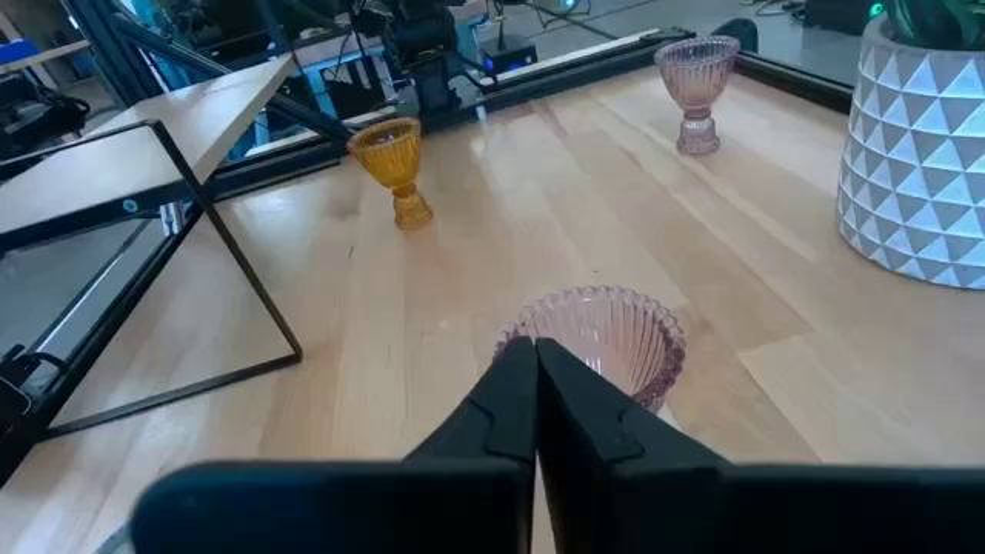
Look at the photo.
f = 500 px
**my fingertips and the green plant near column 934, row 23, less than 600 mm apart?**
Yes.

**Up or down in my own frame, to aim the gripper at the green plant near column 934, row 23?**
Up.

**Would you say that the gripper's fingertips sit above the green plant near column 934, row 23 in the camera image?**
No.

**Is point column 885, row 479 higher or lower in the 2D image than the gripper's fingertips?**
Lower.

